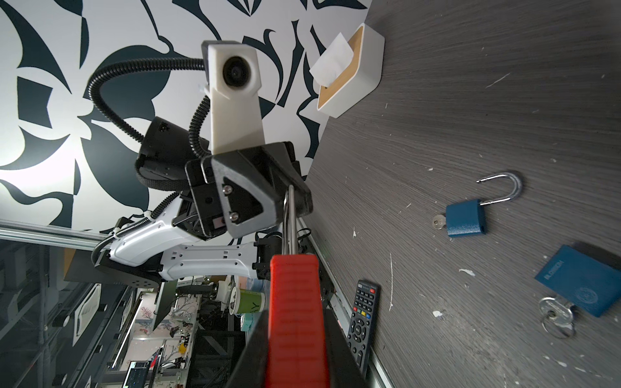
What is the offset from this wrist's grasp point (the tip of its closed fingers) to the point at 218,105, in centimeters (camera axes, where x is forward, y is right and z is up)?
(7.8, -6.1, 11.8)

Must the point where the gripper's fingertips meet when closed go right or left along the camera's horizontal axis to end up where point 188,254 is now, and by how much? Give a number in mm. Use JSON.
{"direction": "left", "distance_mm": 226}

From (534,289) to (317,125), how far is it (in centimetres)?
63.7

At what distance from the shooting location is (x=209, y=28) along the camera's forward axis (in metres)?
0.560

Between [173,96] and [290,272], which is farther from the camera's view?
[173,96]

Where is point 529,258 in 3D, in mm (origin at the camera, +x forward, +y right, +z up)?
(200, 215, -53)

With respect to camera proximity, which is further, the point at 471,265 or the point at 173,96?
the point at 173,96

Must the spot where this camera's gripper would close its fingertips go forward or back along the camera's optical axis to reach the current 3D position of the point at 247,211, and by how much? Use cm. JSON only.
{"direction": "forward", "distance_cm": 8.2}

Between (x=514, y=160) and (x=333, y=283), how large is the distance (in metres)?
0.344

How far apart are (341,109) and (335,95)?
5.9 centimetres

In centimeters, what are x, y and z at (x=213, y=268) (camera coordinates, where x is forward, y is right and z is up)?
(46.3, -17.6, -14.3)

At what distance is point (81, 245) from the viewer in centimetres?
65.6

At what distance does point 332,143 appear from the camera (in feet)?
1.972

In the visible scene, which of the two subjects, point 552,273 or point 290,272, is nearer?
point 290,272

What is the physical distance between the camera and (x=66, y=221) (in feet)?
2.095

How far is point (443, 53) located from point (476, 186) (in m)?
0.213

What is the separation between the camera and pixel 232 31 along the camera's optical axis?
57.5cm

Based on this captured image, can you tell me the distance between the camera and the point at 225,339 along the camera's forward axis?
252.8 centimetres

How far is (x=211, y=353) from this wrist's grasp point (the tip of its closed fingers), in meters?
3.010

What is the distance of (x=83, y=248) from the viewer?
0.656 m

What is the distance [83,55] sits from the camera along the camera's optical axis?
1.683ft

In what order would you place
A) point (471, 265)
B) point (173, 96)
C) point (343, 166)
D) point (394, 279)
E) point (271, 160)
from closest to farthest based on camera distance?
point (271, 160)
point (471, 265)
point (394, 279)
point (343, 166)
point (173, 96)

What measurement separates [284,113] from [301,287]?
0.671 m

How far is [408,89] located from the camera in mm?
386

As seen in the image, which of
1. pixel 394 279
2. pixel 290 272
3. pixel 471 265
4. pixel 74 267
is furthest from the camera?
pixel 74 267

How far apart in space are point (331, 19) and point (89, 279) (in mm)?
1109

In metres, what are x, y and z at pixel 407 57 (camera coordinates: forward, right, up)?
(0.406, 0.207, 0.244)
